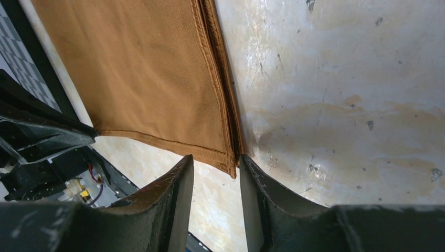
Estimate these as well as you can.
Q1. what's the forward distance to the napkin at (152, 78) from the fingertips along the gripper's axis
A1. Approx. 0.070m.

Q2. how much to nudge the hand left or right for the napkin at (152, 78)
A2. Left 0.053m.

